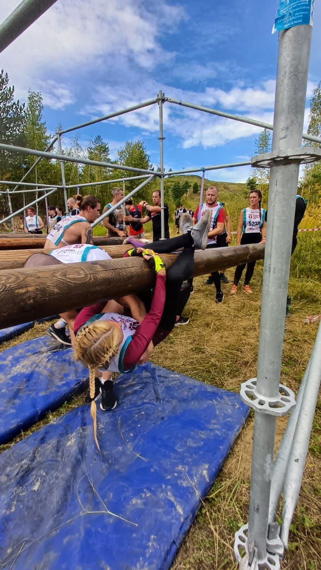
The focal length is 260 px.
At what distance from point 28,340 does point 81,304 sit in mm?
2462

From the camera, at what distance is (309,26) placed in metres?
0.68

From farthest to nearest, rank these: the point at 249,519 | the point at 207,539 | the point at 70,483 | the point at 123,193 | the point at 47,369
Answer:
the point at 123,193 → the point at 47,369 → the point at 70,483 → the point at 207,539 → the point at 249,519

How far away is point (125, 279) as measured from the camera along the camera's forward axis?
1497 mm

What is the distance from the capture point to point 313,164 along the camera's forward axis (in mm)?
10977

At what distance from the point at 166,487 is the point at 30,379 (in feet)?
5.51

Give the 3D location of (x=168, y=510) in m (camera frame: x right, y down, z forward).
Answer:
(0.04, 1.17, 1.37)

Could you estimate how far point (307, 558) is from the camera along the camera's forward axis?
1223 mm

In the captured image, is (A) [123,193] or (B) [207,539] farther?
(A) [123,193]

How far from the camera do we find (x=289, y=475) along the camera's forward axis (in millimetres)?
1019

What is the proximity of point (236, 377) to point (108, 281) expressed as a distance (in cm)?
184

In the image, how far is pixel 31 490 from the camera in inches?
60.6

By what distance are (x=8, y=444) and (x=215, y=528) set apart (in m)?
1.51

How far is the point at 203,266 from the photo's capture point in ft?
6.89

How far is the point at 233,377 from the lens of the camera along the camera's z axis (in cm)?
260

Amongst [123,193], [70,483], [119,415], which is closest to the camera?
[70,483]

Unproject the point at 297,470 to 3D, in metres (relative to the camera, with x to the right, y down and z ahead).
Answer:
(0.52, 0.70, 1.00)

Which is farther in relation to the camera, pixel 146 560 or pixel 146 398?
pixel 146 398

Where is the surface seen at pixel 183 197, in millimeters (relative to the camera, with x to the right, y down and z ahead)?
(4582, -17238, 51750)

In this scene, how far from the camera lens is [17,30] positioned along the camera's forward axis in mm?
581

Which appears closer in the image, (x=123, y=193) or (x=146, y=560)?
(x=146, y=560)

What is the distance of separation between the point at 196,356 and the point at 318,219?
4.78 m

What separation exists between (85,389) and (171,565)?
4.96 ft
